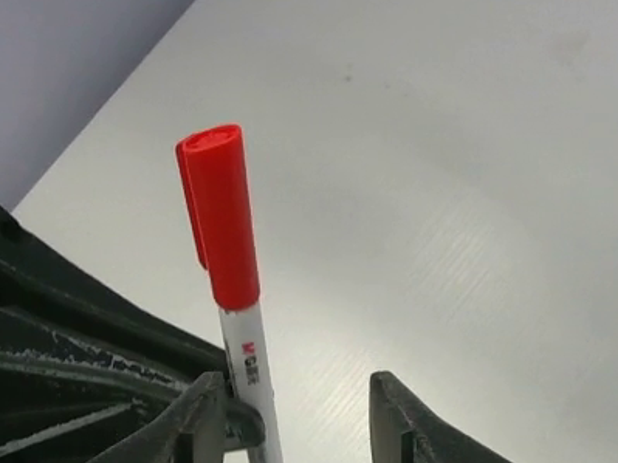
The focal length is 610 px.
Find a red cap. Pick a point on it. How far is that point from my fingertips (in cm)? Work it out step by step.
Where the fingertips would meet: at (296, 384), depth ≈ 15.0 cm
Red cap: at (209, 155), depth ≈ 11.4 cm
Ahead = object depth - fingertip depth = 11.4 - 15.0 = -3.6 cm
Right of the fingertips ≈ -1.6 cm
Down from the fingertips ≈ -4.7 cm
Distance = √(ahead² + right² + down²) = √((-3.6)² + (-1.6)² + (-4.7)²) = 6.1 cm
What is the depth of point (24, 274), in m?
0.149
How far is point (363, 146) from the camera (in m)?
0.489
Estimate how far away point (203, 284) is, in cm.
50.2
